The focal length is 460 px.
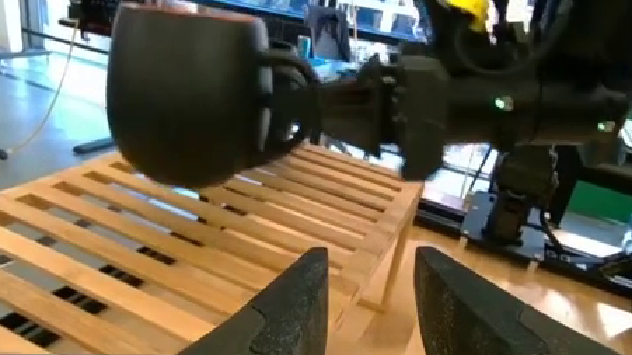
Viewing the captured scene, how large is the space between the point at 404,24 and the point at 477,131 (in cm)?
328.0

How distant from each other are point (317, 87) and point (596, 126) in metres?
0.166

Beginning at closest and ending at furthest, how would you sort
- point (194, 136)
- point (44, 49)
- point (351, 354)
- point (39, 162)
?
1. point (194, 136)
2. point (351, 354)
3. point (39, 162)
4. point (44, 49)

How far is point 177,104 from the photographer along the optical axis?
0.262m

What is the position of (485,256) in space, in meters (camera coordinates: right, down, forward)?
(0.262, 0.121, 0.689)

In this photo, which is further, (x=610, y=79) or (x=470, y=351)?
(x=610, y=79)

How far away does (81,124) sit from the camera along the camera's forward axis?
3.215m

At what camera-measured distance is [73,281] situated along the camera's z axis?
0.252m

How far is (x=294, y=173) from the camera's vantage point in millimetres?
436

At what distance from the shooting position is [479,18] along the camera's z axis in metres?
0.257

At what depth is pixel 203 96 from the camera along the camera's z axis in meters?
0.262

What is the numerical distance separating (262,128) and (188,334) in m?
0.136

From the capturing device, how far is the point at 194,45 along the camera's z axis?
257 mm

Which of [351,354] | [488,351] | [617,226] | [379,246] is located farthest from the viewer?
[617,226]

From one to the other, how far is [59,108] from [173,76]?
365.6cm

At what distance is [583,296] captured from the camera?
628mm

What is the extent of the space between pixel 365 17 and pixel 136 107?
11.013 feet

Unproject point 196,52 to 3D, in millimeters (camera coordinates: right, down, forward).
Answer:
(-67, -70, 258)

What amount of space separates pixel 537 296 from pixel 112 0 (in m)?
2.477

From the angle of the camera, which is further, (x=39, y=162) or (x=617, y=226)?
(x=617, y=226)

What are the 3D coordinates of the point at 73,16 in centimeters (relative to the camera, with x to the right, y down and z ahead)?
(-133.3, -88.7, 252.6)

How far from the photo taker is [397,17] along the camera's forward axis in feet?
10.871

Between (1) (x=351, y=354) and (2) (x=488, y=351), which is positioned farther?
(1) (x=351, y=354)
